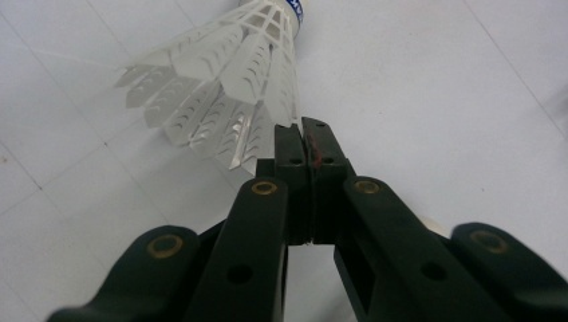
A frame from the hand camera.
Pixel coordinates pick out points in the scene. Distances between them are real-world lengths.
Prompt: Measure point 125,243 to point 508,204, straight line. Tell me briefly.
Response: The distance is about 180 millimeters.

Prompt: distance camera point 390,73
Tell me briefly.
Response: Its depth is about 141 millimeters.

Prompt: What depth does the camera see point 367,164 at? Tell me briefly.
Response: 135 millimeters from the camera.

Prompt: What is the true 3D distance from point 367,164 to point 220,23? Tell me briefly.
Response: Roughly 88 millimeters.

Prompt: At what distance from the camera does point 134,18 appear? Tell me briefly.
Response: About 125 millimeters from the camera.

Prompt: Point 547,133 further away than point 125,243?
Response: Yes.

Prompt: what depth is point 508,204 at
Tell me briefly.
Response: Somewhere near 145 millimeters.

